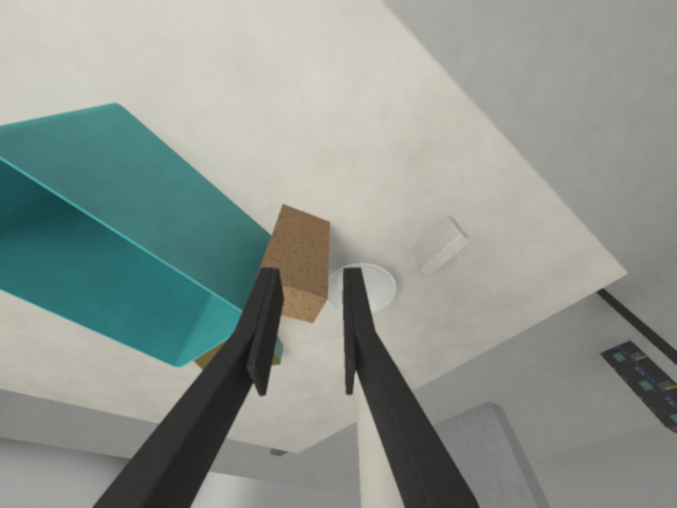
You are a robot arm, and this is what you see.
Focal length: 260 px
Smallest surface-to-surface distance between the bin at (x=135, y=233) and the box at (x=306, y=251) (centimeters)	1.0
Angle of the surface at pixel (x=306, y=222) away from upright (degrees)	0
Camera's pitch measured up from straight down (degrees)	37
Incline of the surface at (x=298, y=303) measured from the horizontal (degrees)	0
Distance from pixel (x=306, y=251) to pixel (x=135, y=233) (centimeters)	11.2
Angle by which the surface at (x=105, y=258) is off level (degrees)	90
